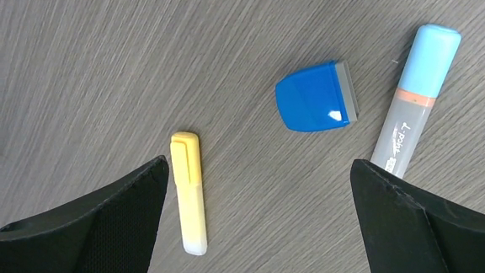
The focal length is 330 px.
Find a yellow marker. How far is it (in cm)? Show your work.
Position in the image: (183, 145)
Edges: (177, 194), (202, 192)
Size in pixels = sqrt((202 - 177)**2 + (194 - 192)**2) = 25 px
True size ~ 2.1 cm
Distance from the camera = focal length * true size / size in pixels = 330 * 2.1 / 25 = 27.7 cm
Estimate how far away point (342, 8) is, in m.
0.213
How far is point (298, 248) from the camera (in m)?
0.280
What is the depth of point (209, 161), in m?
0.284
